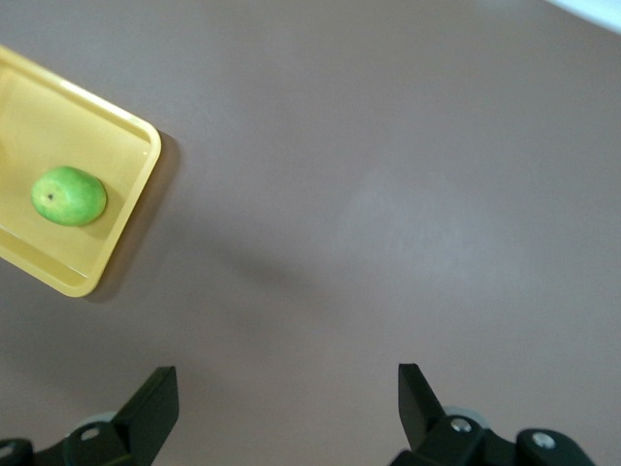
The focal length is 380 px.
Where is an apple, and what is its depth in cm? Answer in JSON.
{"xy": [68, 194], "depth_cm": 46.8}
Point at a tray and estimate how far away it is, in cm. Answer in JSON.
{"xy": [54, 125], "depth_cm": 54.6}
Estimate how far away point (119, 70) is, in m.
0.535
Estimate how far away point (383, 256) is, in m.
0.487
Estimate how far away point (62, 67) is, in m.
0.547
